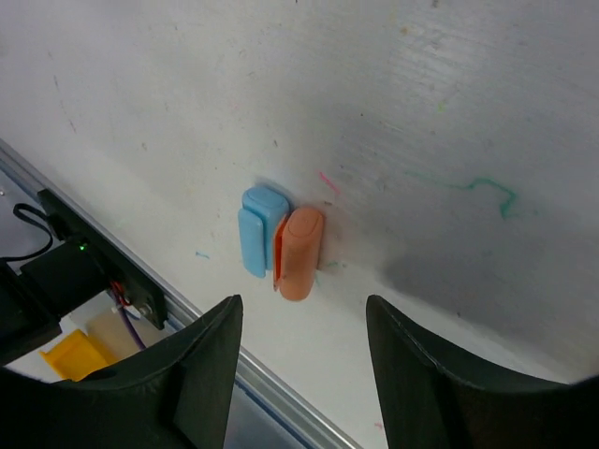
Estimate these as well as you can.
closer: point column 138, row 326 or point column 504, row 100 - Point column 504, row 100.
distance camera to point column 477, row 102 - 99 millimetres.
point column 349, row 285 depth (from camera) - 174 millimetres.
